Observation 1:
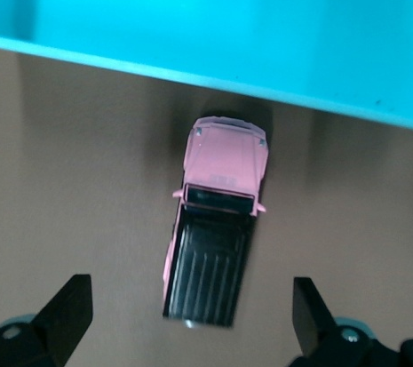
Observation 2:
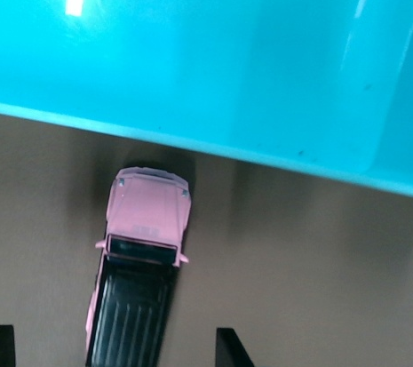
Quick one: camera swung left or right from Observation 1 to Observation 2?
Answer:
right
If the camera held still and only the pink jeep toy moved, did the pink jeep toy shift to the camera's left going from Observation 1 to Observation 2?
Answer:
yes
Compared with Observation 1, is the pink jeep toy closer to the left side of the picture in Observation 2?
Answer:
yes
